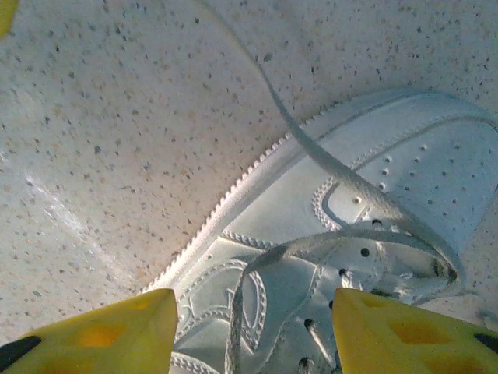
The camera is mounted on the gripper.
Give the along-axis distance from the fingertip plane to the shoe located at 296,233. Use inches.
1.7 in in the pointing direction.
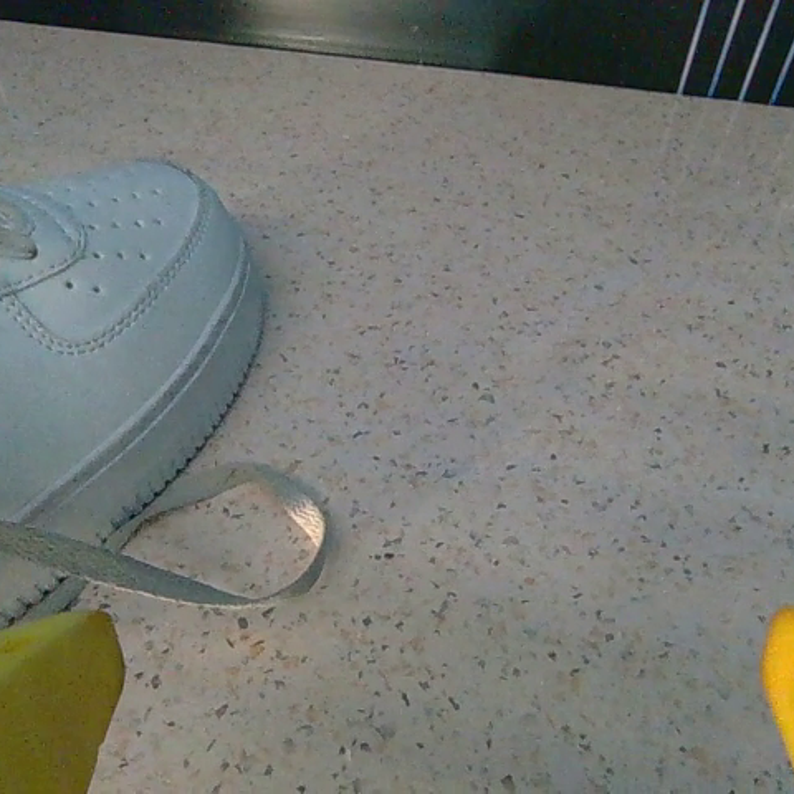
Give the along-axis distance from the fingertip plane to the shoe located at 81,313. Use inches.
4.0 in in the pointing direction.
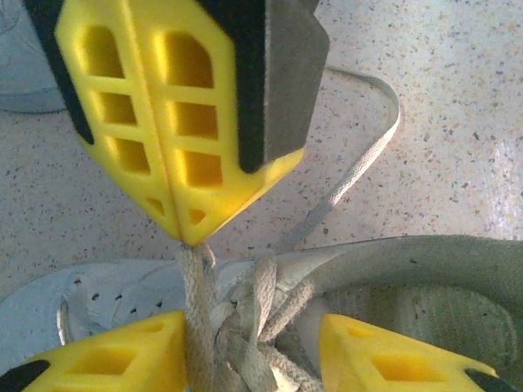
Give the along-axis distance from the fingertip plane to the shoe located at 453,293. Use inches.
2.3 in in the pointing direction.
